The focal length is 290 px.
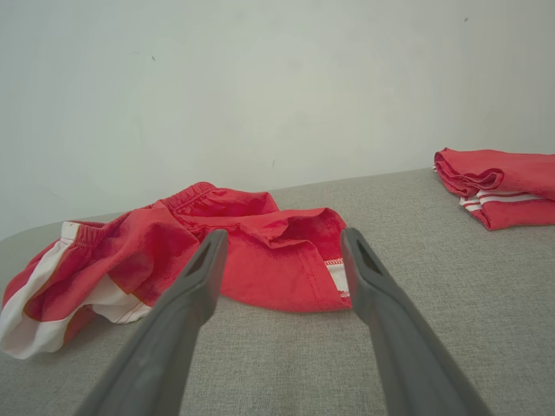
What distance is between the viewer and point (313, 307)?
0.208 meters

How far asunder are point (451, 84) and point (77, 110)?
2.514ft

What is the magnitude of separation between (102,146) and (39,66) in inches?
7.58

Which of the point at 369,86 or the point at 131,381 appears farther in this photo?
the point at 369,86

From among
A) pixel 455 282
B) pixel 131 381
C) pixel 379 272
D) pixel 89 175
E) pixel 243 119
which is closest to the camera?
pixel 131 381

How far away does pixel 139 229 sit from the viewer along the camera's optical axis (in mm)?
238

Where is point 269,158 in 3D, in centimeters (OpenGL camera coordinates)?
(-1.7, 10.8, -62.6)

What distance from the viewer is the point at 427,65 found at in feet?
1.665

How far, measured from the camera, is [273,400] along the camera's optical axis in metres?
0.169

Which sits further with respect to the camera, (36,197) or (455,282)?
(36,197)

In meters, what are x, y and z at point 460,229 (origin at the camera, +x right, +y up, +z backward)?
(0.181, -0.020, -0.266)

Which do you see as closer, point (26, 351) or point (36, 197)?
point (26, 351)

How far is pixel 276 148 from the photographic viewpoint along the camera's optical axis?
61.4cm

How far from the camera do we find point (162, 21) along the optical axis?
54.9 cm

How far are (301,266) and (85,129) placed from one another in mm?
658

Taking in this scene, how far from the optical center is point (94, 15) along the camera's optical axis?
56.5 cm

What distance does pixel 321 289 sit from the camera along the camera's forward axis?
0.211m

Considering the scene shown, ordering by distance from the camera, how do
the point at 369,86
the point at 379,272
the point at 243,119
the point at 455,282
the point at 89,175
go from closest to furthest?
the point at 379,272 < the point at 455,282 < the point at 369,86 < the point at 243,119 < the point at 89,175

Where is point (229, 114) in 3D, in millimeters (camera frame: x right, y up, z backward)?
(-97, 191, -599)

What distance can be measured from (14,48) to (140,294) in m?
0.691

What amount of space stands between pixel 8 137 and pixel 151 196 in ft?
1.202

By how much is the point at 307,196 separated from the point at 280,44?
30.7 cm

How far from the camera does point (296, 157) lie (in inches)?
24.24
